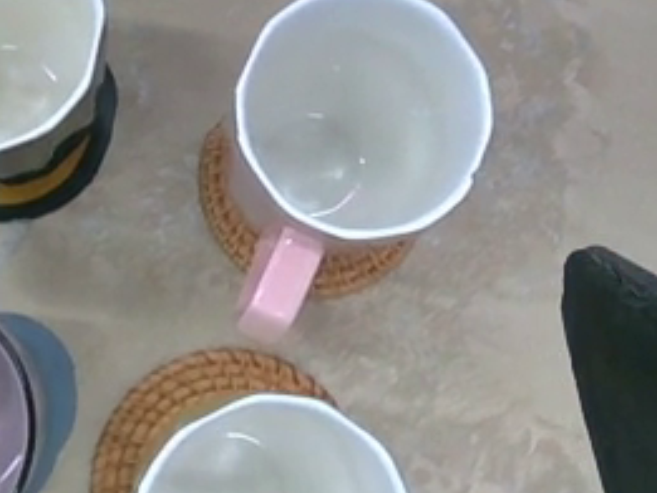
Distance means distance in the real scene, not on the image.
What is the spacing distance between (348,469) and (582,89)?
0.732 feet

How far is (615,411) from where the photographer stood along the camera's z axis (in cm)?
13.2

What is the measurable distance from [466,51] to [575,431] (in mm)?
197

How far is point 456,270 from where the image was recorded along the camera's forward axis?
43.7 centimetres

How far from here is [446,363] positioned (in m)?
0.431

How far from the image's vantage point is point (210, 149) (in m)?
0.415

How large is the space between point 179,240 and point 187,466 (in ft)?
0.300

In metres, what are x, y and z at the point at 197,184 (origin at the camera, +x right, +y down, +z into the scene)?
(-0.056, -0.027, 0.418)

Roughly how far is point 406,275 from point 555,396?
0.272ft

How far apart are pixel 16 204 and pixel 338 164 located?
5.26 inches

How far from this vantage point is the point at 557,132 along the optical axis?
45.4cm

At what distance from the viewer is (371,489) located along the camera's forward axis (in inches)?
12.58

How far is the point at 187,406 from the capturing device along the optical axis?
15.75 inches

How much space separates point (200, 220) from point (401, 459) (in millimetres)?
130

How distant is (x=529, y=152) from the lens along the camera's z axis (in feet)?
1.477

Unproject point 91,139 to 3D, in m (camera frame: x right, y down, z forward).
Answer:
(-0.099, -0.045, 0.408)

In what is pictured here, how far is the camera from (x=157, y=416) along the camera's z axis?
0.398m

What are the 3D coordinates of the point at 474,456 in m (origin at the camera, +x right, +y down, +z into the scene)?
(0.061, 0.088, 0.429)
